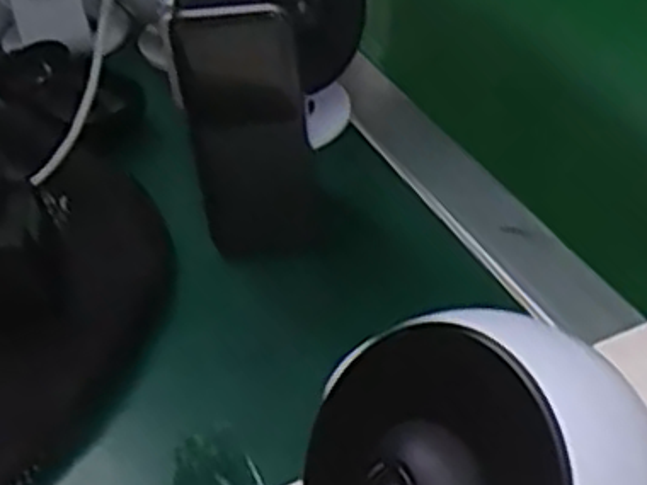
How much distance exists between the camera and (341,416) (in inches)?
12.15

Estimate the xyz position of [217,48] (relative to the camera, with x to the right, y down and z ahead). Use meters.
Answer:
(-0.047, -0.085, 0.445)

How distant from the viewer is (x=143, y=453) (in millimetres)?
429

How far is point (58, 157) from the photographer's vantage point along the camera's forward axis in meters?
0.498

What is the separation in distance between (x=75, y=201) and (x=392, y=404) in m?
0.285

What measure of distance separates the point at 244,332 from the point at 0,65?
293 mm

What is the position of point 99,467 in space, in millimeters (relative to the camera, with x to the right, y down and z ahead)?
(-93, 93, 423)

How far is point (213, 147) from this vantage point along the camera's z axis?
0.465 meters

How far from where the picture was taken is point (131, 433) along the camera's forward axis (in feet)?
1.422

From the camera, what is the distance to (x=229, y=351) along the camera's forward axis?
448 millimetres

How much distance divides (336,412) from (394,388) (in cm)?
2.3

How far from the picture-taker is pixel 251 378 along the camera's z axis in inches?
17.47

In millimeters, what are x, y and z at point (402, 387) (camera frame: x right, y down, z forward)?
(23, 42, 295)

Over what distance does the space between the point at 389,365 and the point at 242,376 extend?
0.153m

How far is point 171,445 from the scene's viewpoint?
431mm

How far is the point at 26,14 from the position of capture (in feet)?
2.073
